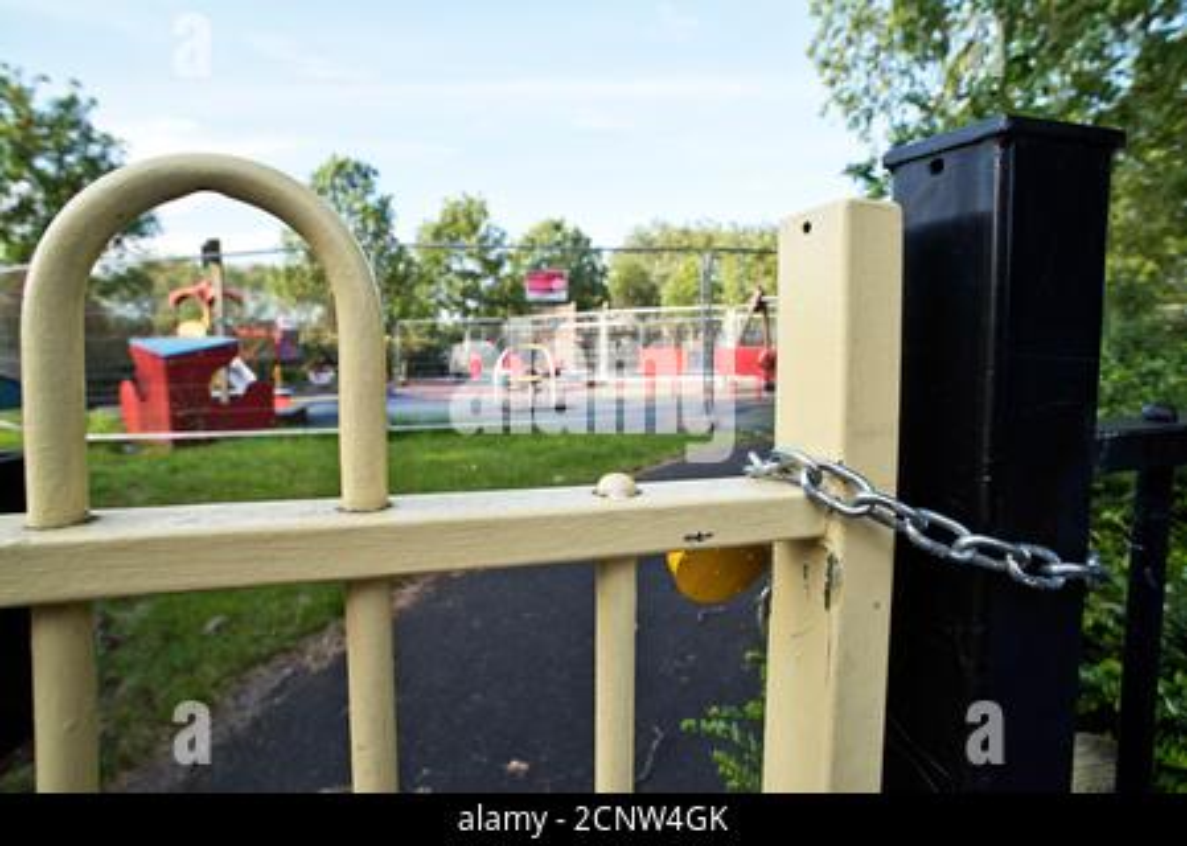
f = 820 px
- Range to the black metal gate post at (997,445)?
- 48.0 centimetres
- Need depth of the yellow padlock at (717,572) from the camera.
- 52.6 centimetres
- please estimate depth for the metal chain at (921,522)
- 46.7 centimetres
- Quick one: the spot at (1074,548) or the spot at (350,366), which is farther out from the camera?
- the spot at (1074,548)
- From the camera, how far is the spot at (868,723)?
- 51.0 centimetres
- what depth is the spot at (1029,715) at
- 51.3 centimetres
